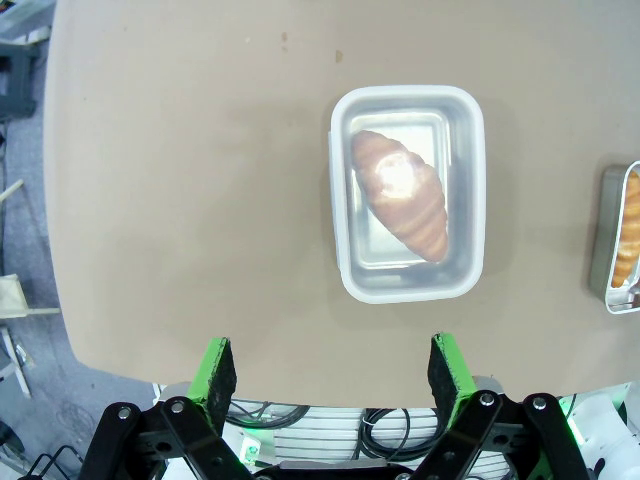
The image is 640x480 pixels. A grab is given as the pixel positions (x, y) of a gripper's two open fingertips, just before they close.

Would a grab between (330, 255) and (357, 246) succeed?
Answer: Yes

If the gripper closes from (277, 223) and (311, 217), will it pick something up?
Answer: No

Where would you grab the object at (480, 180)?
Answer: [[322, 209], [357, 203]]

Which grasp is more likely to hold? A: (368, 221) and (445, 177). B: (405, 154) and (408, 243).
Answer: A

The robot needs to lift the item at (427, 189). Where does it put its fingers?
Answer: [[362, 214], [445, 176]]

